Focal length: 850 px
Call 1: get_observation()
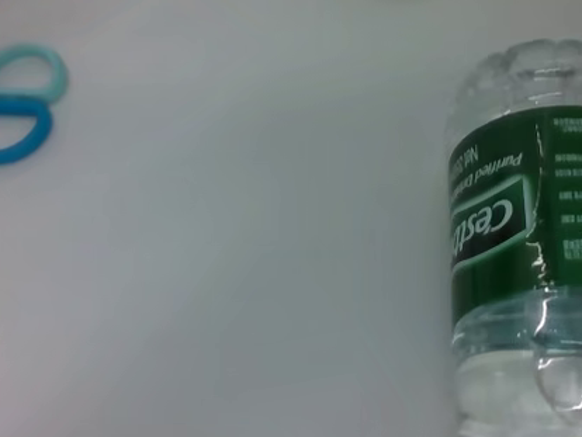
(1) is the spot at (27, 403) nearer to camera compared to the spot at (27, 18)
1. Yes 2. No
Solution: 1
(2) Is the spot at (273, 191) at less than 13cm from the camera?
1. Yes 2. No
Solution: 2
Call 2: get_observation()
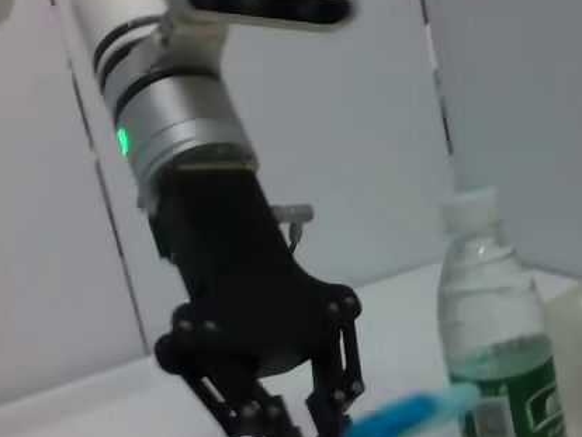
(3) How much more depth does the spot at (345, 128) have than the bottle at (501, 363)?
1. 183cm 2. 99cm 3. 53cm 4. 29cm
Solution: 3
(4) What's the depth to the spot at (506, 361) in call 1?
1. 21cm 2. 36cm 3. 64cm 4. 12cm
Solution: 1
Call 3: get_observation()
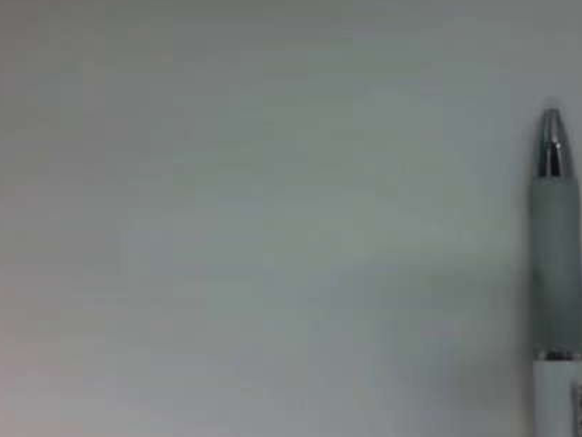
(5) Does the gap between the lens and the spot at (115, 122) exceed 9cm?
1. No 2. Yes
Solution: 2
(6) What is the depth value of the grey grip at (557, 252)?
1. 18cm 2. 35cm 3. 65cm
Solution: 1
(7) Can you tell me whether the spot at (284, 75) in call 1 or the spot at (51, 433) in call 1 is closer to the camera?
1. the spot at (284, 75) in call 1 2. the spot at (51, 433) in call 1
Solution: 2
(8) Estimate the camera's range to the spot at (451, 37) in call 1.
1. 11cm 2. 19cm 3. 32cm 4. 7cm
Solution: 3
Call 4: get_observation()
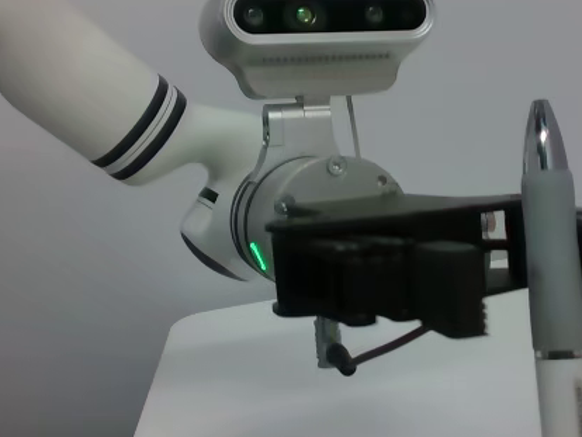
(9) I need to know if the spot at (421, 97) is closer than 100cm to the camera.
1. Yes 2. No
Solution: 1
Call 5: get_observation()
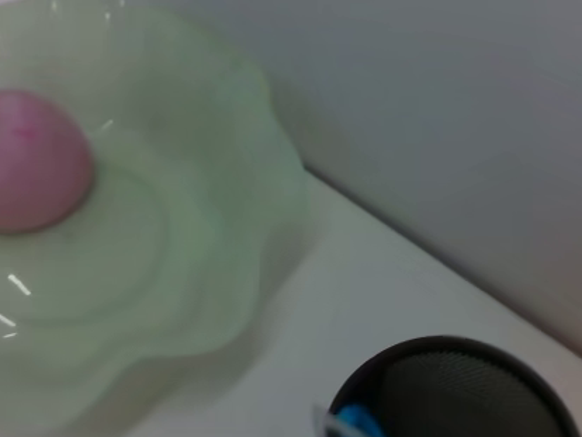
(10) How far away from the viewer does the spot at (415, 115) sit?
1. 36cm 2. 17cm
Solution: 1
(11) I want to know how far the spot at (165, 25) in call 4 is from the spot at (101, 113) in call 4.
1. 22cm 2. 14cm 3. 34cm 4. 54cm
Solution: 3
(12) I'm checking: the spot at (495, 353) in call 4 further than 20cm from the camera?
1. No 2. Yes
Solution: 2
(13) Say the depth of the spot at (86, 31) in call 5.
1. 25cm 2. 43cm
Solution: 2
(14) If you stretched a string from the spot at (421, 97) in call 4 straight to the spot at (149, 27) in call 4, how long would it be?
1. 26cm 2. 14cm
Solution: 1
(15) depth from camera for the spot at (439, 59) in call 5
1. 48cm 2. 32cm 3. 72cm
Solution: 2
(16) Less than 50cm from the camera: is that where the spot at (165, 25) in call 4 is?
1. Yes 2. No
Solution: 2
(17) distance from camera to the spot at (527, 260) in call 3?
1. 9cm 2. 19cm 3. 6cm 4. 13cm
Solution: 2
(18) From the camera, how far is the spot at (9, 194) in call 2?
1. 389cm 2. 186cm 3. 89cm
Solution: 3
